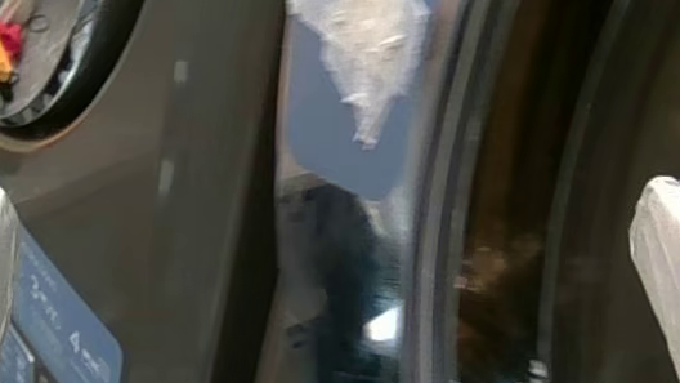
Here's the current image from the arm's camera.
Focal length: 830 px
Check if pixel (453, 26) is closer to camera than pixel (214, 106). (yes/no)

yes

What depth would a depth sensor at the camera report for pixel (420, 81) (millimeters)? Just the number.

173

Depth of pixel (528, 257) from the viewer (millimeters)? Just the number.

189

